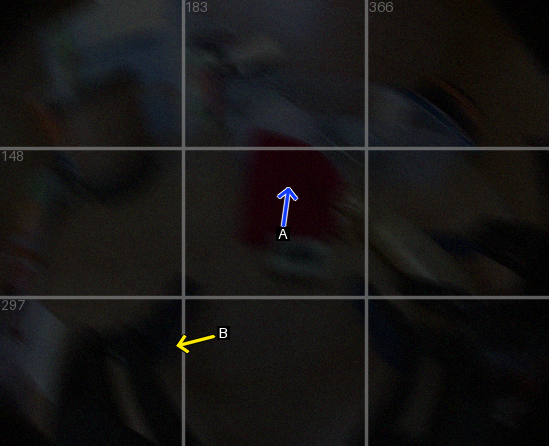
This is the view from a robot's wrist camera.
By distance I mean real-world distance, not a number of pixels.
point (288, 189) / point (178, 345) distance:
4.7 in.
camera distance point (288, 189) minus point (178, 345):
1.4 in.
